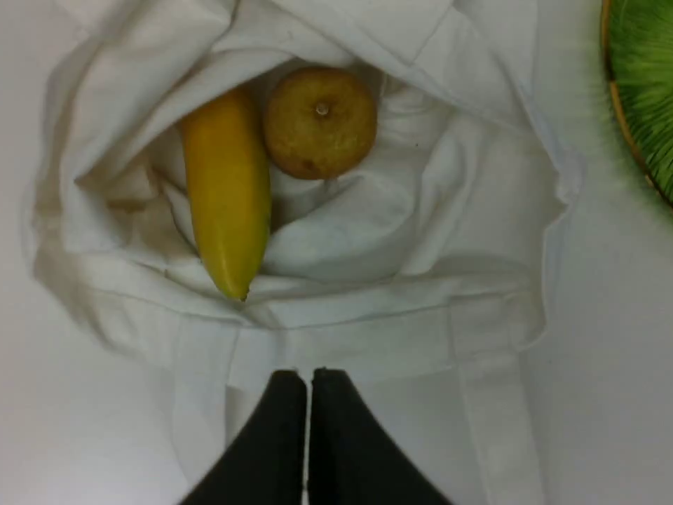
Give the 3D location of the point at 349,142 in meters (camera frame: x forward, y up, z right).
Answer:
(0.262, 0.046, 0.005)

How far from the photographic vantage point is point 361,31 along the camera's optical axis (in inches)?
9.30

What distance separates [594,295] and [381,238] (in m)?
0.121

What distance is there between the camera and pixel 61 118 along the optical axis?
23.0 centimetres

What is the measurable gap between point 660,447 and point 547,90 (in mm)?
192

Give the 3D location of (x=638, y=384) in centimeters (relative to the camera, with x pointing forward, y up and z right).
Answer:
(32.7, -6.6, 15.1)

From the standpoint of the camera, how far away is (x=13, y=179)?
12.32 inches

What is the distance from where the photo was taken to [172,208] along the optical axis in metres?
0.268

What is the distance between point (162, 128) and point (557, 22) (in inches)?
9.36

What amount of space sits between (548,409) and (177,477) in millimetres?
181

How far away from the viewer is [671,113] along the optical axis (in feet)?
1.085

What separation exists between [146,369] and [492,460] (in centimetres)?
17.1

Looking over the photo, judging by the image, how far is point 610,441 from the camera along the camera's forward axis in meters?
0.319

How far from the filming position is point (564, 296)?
333 mm

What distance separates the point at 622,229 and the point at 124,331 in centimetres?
25.8

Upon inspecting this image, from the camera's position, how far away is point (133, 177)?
0.249m

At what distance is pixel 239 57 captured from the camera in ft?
0.804

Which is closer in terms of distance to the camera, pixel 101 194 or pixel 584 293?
pixel 101 194

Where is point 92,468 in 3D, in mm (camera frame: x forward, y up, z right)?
(287, -100, -113)
